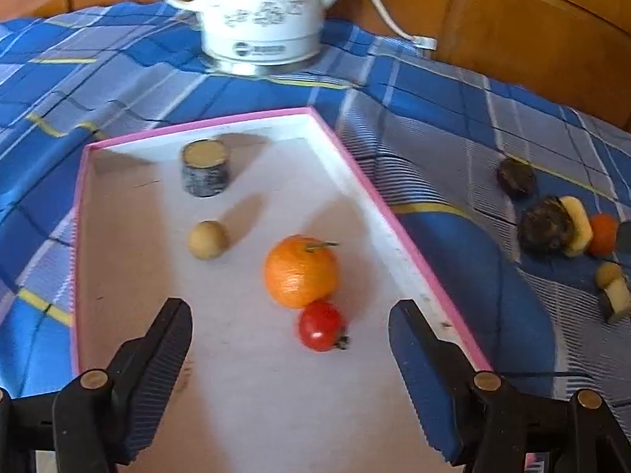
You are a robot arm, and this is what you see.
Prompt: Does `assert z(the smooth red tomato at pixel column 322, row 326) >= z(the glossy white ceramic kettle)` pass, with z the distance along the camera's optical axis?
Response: no

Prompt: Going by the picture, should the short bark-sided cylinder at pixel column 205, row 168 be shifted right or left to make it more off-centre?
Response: left

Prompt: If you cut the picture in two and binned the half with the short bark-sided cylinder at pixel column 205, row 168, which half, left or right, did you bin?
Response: left

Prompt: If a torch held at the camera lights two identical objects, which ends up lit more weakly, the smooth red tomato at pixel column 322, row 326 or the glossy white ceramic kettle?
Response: the glossy white ceramic kettle

